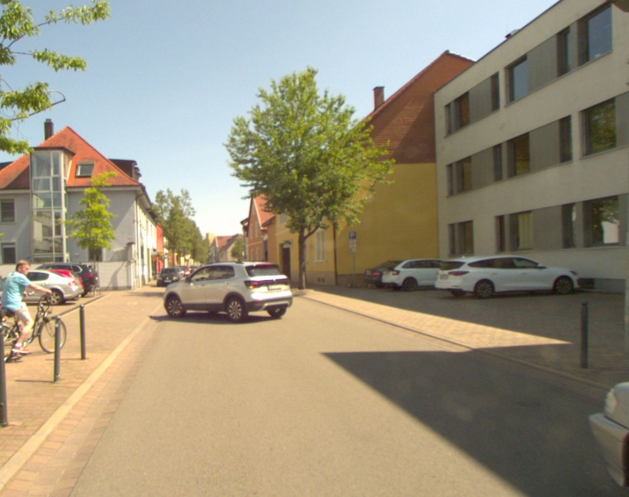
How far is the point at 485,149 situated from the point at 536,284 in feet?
31.5

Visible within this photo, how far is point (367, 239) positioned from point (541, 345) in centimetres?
1980

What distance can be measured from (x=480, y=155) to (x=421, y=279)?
7503 millimetres

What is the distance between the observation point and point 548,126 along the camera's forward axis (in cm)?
2229

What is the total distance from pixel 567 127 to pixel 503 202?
4.34 metres

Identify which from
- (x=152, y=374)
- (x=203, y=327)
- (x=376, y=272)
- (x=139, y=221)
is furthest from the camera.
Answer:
(x=139, y=221)

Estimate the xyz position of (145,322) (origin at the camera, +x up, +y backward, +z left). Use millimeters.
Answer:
(-2140, -13355, 4902)

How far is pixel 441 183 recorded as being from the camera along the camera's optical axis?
30319 millimetres

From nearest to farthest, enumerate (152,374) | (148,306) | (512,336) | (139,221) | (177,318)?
(152,374)
(512,336)
(177,318)
(148,306)
(139,221)

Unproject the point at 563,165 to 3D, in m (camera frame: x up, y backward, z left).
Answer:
(3.06, -21.43, -8.98)

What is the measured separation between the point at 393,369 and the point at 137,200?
2978 centimetres

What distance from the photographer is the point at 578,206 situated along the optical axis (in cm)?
2075

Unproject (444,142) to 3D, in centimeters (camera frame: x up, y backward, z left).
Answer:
(584, -2995, -670)

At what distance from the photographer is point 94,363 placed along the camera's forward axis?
7762mm

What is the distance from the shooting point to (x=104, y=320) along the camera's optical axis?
44.7 ft

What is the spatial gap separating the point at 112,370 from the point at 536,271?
1543cm

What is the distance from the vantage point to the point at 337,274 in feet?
96.1

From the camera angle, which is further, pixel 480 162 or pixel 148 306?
pixel 480 162

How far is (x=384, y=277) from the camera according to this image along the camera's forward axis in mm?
24368

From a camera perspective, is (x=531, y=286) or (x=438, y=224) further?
(x=438, y=224)

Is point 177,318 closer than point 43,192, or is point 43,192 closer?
point 177,318

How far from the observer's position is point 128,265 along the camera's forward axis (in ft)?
99.3

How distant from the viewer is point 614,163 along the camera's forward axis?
19.2 metres
